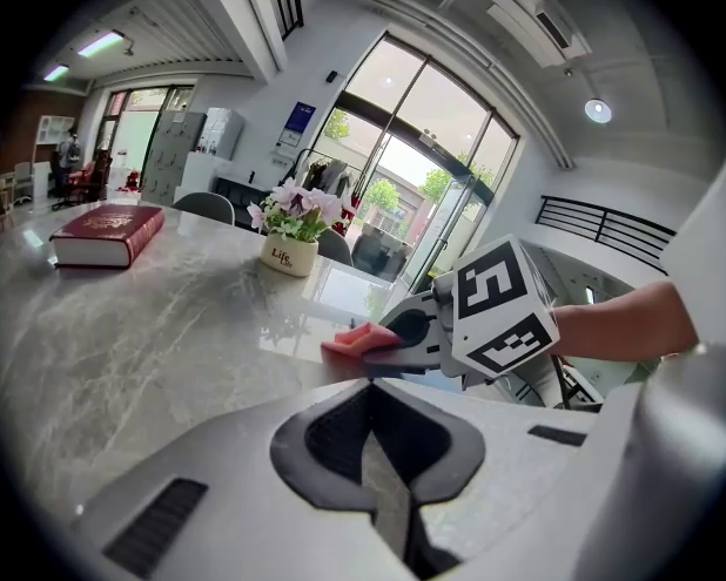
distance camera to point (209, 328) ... 16.9 centimeters
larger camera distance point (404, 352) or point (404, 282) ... Point (404, 282)
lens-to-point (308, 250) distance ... 37.6 centimeters
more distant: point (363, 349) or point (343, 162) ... Point (343, 162)
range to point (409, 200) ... 319.9 centimeters
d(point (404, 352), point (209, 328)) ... 22.5 centimeters
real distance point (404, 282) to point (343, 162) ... 236.5 centimeters
